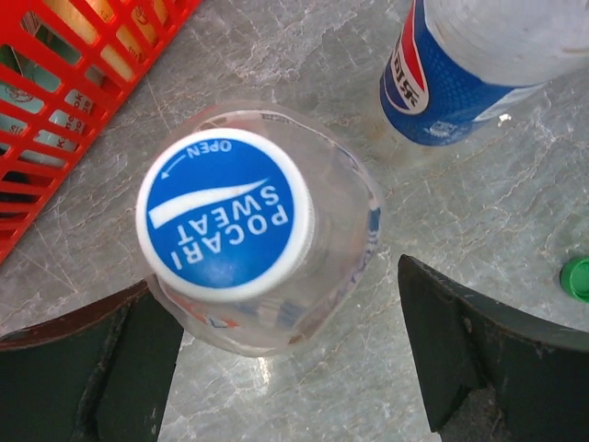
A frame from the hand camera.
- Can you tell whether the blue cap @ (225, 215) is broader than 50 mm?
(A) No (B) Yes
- (A)
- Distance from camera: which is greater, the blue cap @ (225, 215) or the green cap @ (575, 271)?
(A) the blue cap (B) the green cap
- (B)
